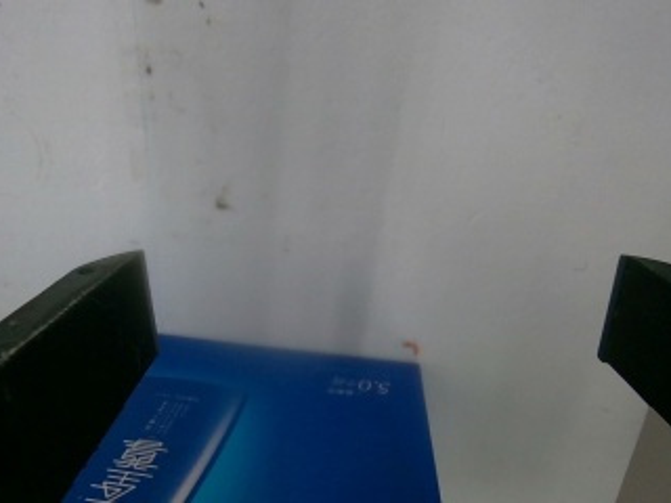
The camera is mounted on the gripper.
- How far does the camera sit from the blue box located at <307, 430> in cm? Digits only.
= 21.0
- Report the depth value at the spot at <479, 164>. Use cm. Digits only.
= 23.3
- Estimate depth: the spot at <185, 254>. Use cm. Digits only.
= 25.9
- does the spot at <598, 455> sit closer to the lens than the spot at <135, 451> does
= No
